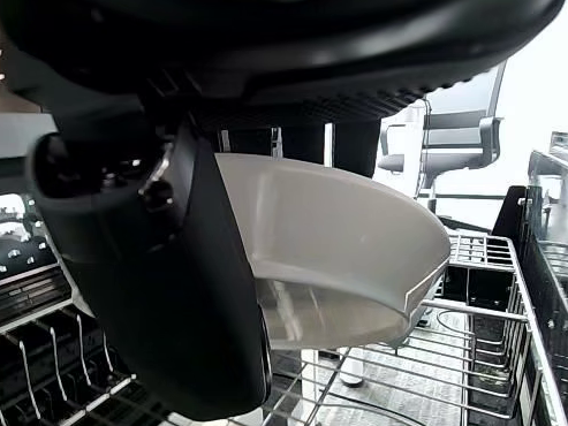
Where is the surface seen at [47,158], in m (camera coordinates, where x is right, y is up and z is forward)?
(-0.044, 0.010, 0.061)

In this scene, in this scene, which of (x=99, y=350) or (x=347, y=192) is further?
(x=99, y=350)

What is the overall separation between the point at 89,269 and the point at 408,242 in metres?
0.105

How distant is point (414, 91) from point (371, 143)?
0.245 ft

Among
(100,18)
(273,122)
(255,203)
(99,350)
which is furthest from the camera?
(99,350)

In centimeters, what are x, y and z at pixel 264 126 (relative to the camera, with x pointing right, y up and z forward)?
(-0.5, 2.1, 8.3)

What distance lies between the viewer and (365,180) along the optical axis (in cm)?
12.3

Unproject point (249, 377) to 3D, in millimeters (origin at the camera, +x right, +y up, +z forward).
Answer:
(-9, -43, 87)

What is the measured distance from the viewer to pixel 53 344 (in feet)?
0.892

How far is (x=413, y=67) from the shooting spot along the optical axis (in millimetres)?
57

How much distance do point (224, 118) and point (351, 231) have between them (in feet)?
0.219

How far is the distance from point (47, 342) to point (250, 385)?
0.268 metres

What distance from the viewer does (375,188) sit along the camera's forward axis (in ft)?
0.402

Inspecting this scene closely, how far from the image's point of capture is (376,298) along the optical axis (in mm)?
119

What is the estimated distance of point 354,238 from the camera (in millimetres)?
121

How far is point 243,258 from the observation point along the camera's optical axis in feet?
0.293

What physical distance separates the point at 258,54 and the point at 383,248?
0.088 m

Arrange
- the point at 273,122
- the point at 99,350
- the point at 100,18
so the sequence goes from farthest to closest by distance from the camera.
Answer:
the point at 99,350, the point at 273,122, the point at 100,18

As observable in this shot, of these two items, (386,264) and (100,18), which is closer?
(100,18)

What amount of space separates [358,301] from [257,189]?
0.059m

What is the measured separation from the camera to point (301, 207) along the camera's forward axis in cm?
11.6

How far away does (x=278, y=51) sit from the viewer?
0.172ft
